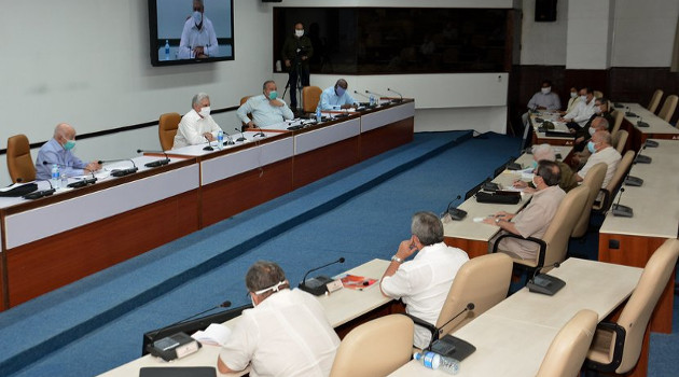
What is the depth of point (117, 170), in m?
6.383
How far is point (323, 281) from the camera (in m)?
4.242
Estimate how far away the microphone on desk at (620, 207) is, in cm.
580.5
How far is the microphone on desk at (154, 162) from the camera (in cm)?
677.9
